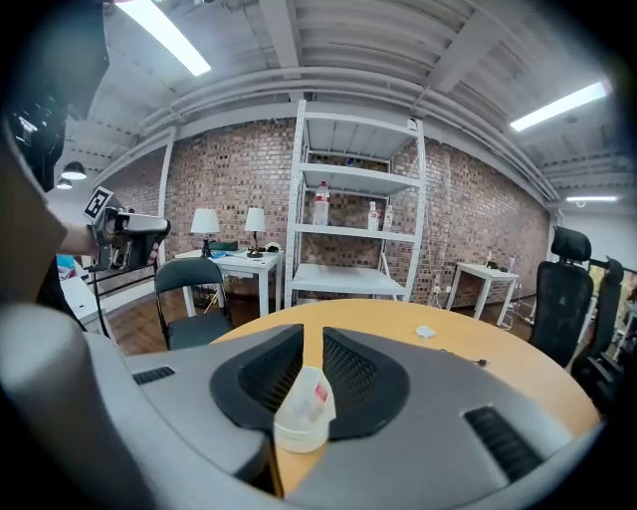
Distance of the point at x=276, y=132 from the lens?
142.6 cm, roughly.
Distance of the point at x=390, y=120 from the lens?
129.7 cm, roughly.
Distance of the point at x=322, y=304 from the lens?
52.8 cm, roughly.
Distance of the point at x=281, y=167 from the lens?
150.2 cm, roughly.
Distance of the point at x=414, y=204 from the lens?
147.4 cm, roughly.
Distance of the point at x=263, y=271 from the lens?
95.3 cm, roughly.
